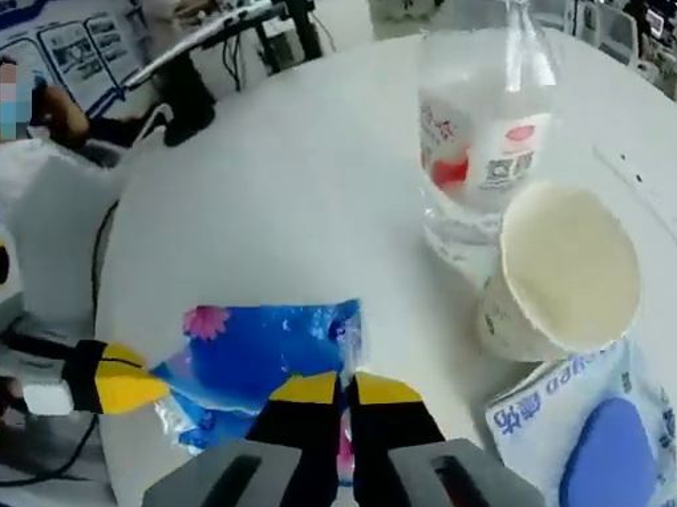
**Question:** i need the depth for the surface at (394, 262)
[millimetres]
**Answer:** It's 183 mm away.

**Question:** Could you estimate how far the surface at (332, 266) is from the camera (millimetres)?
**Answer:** Roughly 193 mm.

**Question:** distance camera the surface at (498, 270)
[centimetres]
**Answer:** 9.0 cm.

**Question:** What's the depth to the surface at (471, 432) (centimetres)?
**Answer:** The camera is 11.6 cm from the surface at (471, 432).

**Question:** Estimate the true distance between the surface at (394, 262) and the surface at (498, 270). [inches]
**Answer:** About 3.7 in.

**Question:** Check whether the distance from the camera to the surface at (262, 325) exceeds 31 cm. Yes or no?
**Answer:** No.

